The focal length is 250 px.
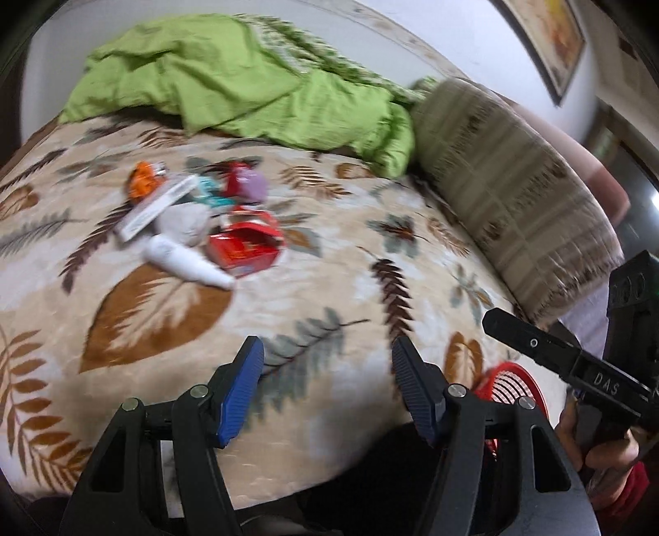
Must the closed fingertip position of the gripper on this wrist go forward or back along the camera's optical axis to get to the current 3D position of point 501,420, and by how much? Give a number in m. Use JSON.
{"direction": "back", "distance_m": 0.071}

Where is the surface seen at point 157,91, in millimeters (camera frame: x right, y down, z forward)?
(-374, -400, 344)

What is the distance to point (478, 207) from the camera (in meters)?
0.593

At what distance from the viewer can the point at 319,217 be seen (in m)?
0.408

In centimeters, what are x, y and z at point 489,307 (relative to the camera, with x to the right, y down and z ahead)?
(31.8, 6.5, 42.6)

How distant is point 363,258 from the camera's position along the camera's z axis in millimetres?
373

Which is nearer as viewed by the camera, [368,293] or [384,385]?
[384,385]

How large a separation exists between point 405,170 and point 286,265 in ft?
2.105

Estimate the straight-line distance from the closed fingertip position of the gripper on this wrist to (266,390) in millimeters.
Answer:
100

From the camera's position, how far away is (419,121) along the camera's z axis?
67.7 cm

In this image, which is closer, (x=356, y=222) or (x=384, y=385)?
(x=384, y=385)

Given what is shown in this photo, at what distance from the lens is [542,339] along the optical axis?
0.370ft

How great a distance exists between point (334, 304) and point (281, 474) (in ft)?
0.618

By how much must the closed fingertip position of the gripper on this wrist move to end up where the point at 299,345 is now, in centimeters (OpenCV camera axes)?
(-2.7, 3.2, 10.2)

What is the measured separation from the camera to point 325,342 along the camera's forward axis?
24.7 cm

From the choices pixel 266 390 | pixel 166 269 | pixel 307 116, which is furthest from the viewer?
pixel 307 116

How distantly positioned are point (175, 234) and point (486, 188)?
0.699 m

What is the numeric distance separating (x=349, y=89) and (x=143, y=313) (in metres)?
0.768

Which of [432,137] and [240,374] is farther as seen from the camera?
[432,137]

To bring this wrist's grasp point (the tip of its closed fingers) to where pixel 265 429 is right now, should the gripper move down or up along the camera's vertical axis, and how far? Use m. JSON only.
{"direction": "down", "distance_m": 0.088}

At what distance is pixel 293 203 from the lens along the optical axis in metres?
0.404

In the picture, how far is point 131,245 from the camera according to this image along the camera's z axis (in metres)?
0.222

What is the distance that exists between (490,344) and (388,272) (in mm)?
225

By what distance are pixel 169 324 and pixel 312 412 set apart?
0.148m

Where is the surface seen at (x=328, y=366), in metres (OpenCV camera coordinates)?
(-0.001, 0.087, 0.230)

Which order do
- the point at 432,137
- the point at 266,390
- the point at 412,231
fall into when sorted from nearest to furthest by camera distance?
the point at 266,390, the point at 412,231, the point at 432,137

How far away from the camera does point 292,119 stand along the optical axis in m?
0.570
